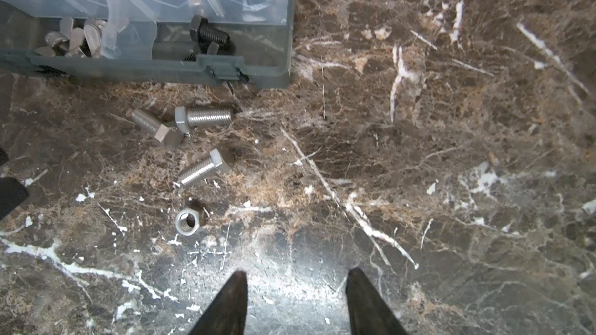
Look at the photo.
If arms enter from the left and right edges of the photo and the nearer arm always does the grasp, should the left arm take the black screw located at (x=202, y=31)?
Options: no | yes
yes

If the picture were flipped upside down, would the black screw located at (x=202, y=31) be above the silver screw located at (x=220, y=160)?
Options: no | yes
no

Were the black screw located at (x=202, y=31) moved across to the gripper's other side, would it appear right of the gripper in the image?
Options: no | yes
yes

